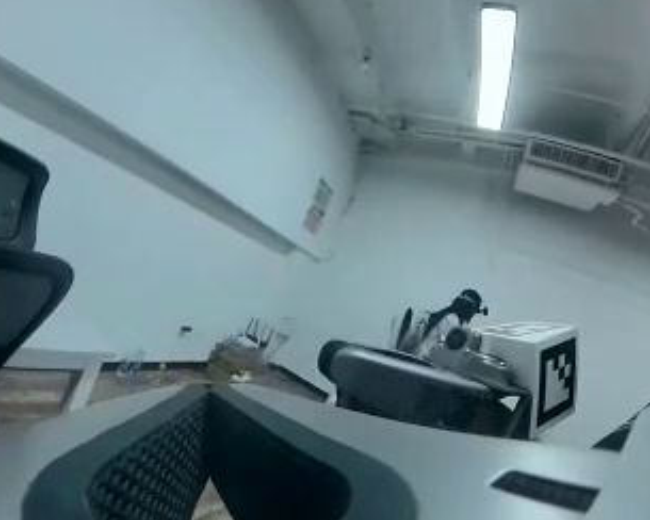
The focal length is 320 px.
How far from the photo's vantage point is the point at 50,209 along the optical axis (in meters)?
1.05

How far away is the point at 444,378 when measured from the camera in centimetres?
18.5

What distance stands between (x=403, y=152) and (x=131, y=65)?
333.1 cm

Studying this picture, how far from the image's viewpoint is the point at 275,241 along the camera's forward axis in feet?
9.52

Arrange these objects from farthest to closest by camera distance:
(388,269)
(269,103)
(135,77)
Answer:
(388,269)
(269,103)
(135,77)

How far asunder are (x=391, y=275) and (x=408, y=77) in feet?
6.43

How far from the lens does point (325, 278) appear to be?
3808 mm

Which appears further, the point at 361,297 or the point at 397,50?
the point at 361,297

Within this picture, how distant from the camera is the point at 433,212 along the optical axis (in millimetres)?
3647

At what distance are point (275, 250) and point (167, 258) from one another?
1251 mm

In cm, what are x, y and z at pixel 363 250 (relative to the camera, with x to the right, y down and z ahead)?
(42.9, -10.5, 377.0)

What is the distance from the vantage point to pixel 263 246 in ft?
9.02

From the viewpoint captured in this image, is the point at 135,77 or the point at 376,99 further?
the point at 376,99

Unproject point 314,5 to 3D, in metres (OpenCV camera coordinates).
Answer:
(0.059, -1.847, 2.027)

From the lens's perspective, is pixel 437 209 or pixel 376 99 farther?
pixel 437 209

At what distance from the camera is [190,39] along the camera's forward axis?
135.1 cm

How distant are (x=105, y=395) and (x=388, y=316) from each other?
275.6cm

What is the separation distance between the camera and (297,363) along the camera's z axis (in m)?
3.62

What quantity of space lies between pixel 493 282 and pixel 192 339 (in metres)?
2.89

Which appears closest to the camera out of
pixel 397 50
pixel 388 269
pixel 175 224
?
pixel 175 224

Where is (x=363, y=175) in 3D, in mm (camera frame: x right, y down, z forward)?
(487, -1000, 3971)

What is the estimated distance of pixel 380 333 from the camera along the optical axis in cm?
350.4

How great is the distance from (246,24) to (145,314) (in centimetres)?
198.4
